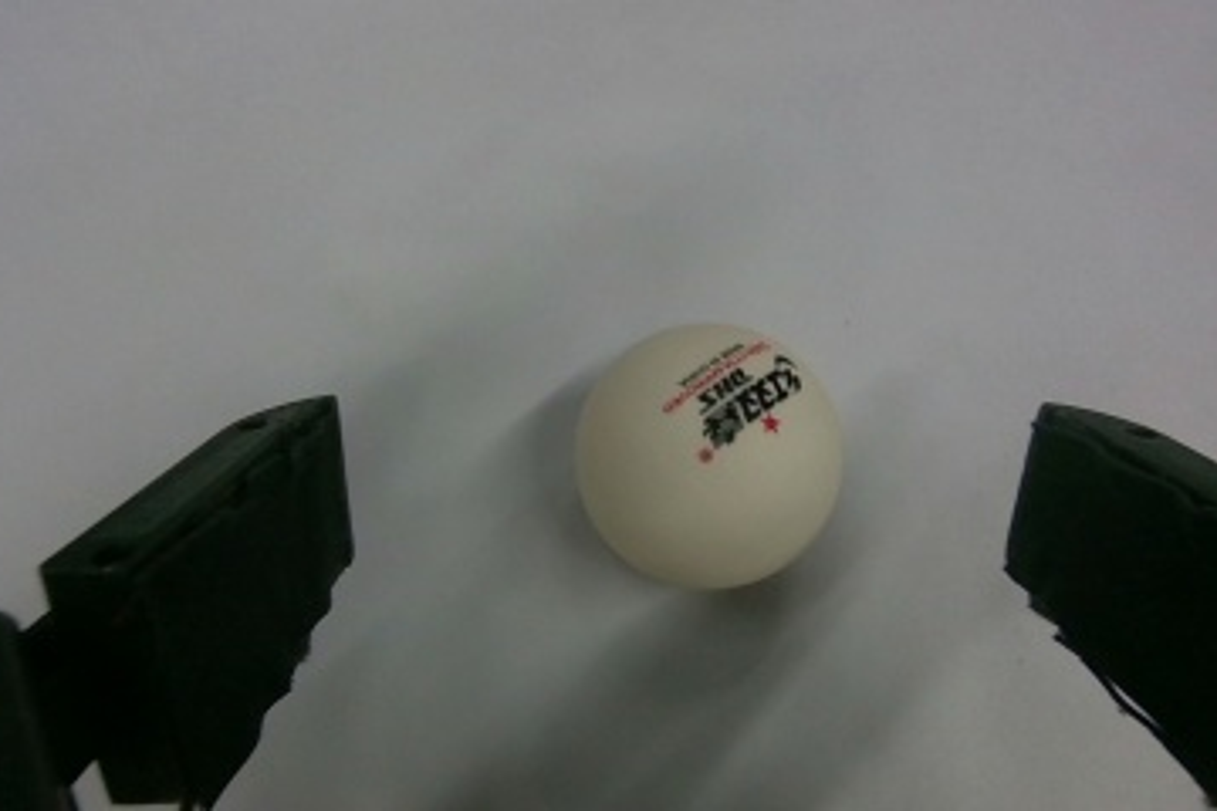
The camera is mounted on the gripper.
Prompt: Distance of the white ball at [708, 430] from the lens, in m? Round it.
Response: 0.09 m

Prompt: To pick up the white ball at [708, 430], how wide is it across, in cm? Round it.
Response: 4 cm

